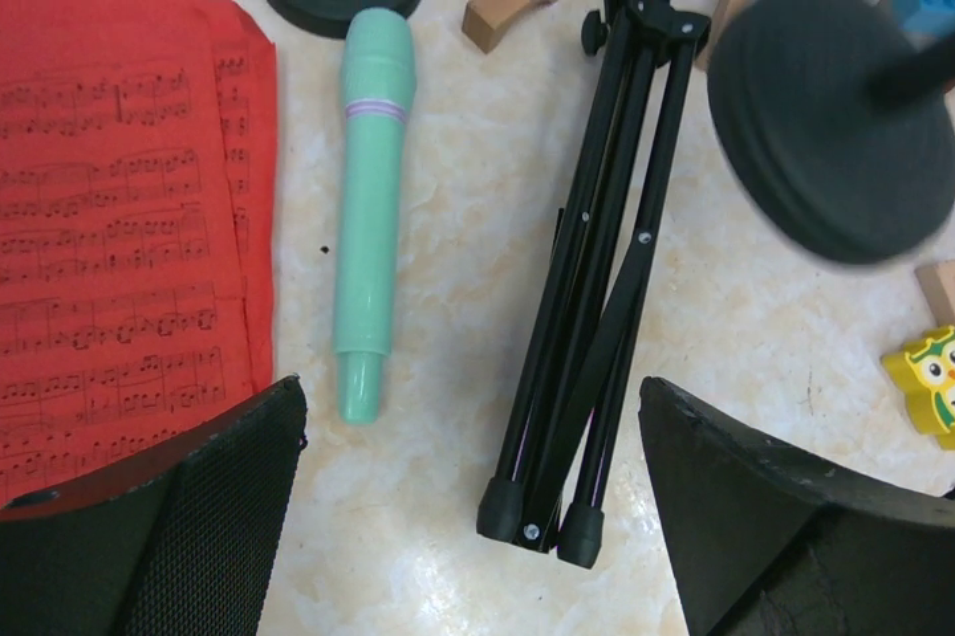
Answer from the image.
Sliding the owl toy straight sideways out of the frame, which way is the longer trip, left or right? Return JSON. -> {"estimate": "left"}
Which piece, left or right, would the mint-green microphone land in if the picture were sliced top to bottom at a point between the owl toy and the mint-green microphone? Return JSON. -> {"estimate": "left"}
